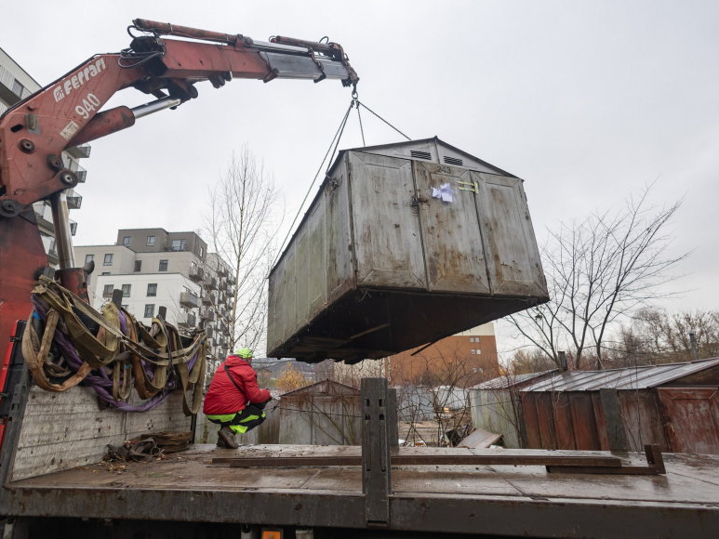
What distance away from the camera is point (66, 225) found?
4843mm

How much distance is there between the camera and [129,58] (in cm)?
597

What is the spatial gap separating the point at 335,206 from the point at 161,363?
106 inches

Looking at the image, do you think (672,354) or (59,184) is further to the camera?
(672,354)

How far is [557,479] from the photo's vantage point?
3108 mm

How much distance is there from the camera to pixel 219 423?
17.4 ft

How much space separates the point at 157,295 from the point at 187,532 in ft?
150

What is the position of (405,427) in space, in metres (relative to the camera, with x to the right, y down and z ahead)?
(2.37, 8.37, 22.14)

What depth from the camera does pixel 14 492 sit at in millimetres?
2582

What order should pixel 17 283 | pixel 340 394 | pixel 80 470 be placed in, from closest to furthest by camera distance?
pixel 80 470, pixel 17 283, pixel 340 394

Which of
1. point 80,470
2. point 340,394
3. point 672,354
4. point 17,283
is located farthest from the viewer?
point 672,354

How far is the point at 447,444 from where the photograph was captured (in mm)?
12310

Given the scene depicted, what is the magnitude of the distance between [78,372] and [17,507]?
1.06 m

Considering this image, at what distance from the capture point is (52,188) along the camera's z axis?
15.8ft

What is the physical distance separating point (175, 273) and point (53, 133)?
42.5m

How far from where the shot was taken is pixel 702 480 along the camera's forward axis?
10.1ft

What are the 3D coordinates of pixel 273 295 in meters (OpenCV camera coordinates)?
(-1.82, 0.56, 8.67)

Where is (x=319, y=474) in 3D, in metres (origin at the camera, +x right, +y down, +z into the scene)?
(-0.32, 1.61, 3.25)

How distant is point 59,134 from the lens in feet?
16.5

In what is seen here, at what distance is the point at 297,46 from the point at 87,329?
7.35m

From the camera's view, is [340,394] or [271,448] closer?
[271,448]

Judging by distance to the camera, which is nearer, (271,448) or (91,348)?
(91,348)

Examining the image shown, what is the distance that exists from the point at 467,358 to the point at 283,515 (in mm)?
9637
